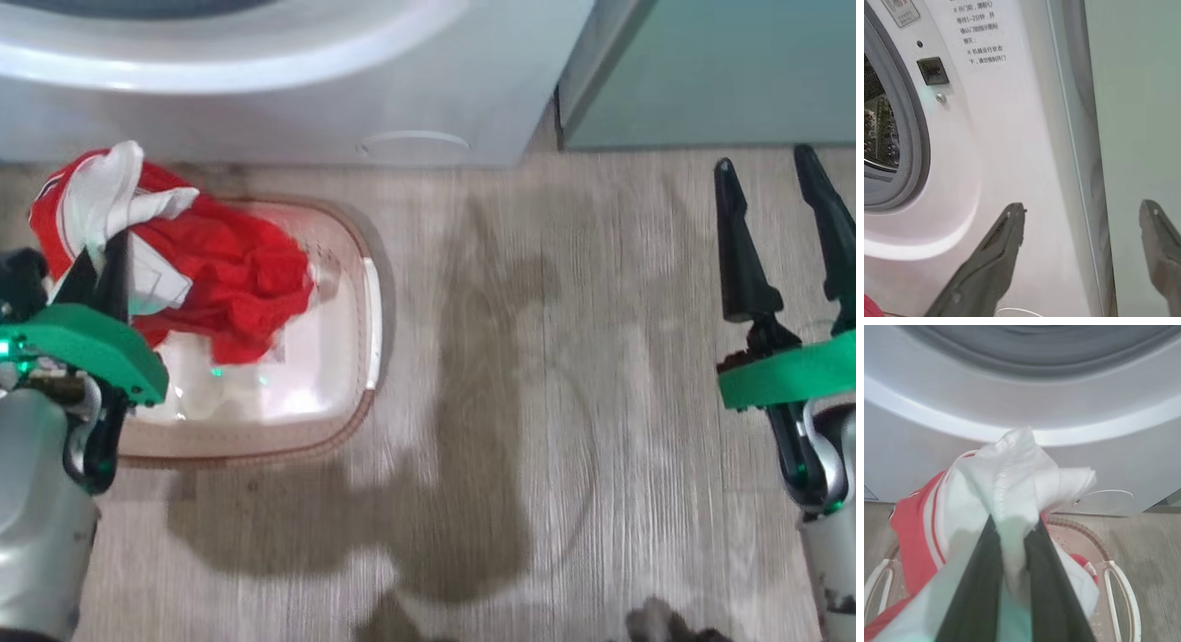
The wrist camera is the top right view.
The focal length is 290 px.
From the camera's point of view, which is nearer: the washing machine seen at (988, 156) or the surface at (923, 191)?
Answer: The washing machine seen at (988, 156).
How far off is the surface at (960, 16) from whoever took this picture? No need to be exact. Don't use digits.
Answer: Two hundred two millimetres.
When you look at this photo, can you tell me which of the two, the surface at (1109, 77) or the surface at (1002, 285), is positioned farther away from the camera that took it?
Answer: The surface at (1109, 77).
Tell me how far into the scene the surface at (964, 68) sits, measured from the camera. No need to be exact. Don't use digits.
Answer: Two hundred twenty-three millimetres.
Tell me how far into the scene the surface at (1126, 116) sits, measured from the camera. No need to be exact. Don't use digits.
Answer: Two hundred two millimetres.
